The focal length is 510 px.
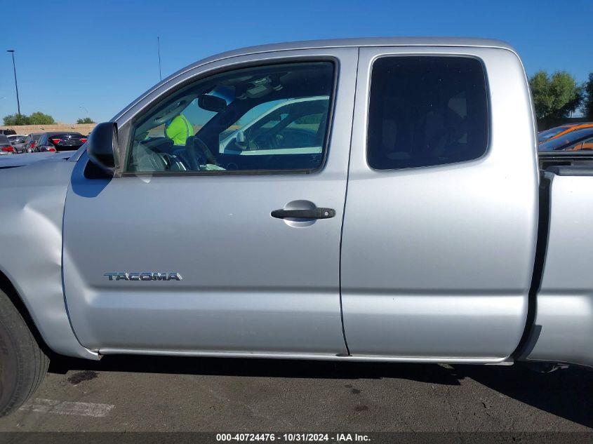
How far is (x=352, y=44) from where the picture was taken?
2.56 m

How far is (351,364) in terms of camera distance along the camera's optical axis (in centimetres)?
343

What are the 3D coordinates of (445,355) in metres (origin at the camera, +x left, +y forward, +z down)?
(-0.73, 2.49, 0.66)

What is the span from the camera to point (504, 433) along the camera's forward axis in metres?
2.64

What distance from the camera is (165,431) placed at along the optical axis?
8.81 feet

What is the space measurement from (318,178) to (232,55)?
2.73 ft

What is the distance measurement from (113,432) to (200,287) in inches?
37.6

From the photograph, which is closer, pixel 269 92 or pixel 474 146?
pixel 474 146

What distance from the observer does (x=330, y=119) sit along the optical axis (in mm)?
2463

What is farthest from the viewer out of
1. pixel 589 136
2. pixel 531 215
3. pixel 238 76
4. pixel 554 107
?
pixel 554 107

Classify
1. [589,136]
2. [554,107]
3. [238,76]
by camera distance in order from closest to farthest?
[238,76] < [589,136] < [554,107]

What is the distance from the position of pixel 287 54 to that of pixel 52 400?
242cm

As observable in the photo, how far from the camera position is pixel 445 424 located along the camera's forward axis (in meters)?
2.73

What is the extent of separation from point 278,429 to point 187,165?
1.50 m

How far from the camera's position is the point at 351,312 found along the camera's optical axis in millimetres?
2426

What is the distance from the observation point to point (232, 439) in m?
2.63

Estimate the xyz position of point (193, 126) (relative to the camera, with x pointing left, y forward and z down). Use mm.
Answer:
(600, 2941, -555)

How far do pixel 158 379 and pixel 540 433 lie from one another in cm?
224

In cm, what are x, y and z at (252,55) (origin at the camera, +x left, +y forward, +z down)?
(22, 261, -86)

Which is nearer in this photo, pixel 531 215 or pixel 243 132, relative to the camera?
pixel 531 215

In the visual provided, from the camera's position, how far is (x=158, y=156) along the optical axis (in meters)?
2.73

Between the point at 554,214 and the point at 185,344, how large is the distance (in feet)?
6.10
